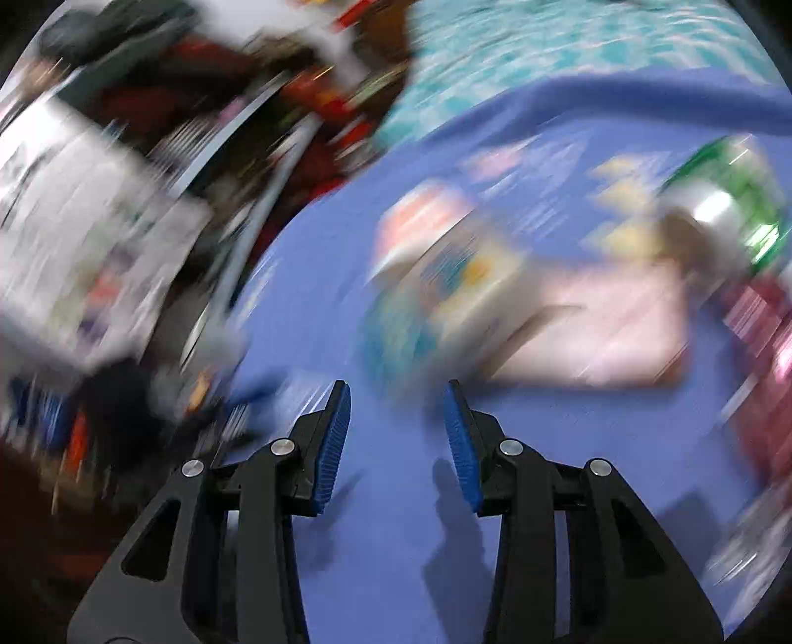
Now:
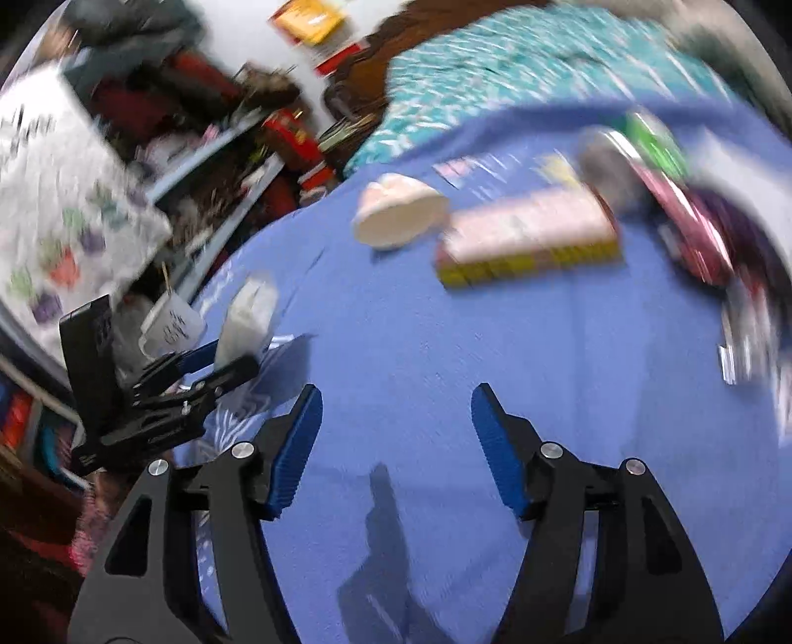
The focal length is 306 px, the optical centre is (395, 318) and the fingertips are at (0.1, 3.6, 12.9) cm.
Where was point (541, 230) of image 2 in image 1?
[594, 339]
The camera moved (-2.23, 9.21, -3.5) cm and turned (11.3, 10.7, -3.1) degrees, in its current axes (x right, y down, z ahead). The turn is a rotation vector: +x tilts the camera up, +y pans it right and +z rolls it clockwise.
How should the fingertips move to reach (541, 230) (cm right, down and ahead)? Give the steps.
In image 1: (594, 339)
Lens distortion: too large to triangulate
Estimated depth ≈ 16.3 cm
Right of the camera ≈ 8.7 cm
Down from the camera ≈ -5.3 cm
From the fingertips = (right, down, depth) - fingertips = (8.7, -5.3, 16.3) - (0.1, 3.6, 12.9) = (8.6, -8.9, 3.4) cm
Would closing now pinch that exact spot? no
